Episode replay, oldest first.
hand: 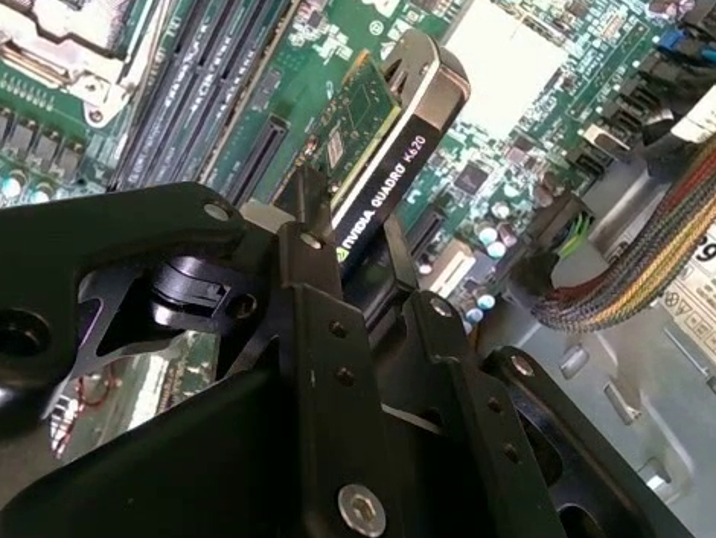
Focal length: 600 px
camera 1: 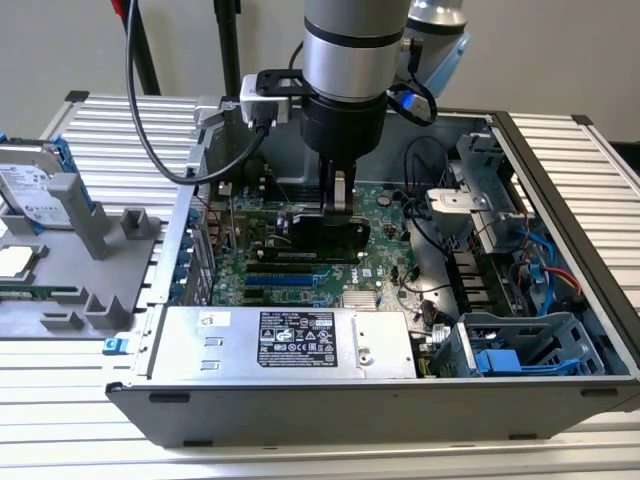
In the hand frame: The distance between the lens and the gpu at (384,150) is 5.4 inches.
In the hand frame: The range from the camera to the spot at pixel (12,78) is 9.0 inches.
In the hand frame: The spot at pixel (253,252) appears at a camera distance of 4.4 inches.
